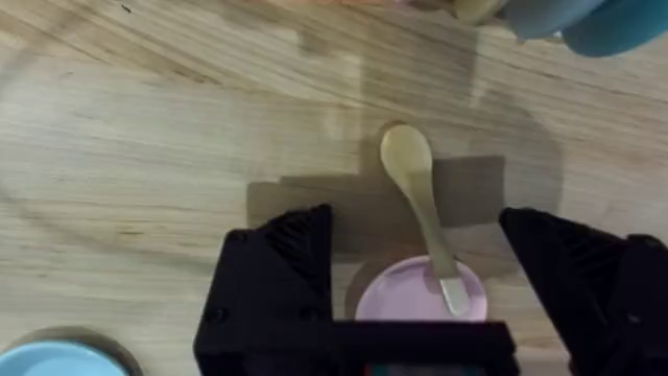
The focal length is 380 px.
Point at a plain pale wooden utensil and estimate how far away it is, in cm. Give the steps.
Pixel: (404, 146)
Edge pixels: (394, 126), (469, 303)
Apparent size = sqrt((469 - 394)^2 + (303 - 126)^2) = 192 px
True size: about 11.0 cm
Distance = focal length * true size / apparent size = 380 * 11.0 / 192 = 21.8 cm
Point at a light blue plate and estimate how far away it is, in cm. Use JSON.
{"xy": [49, 358], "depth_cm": 20.8}
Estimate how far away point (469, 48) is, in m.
0.19
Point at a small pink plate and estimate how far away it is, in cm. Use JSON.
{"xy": [402, 297], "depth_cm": 22.3}
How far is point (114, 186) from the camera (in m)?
0.19
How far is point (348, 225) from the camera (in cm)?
21.2
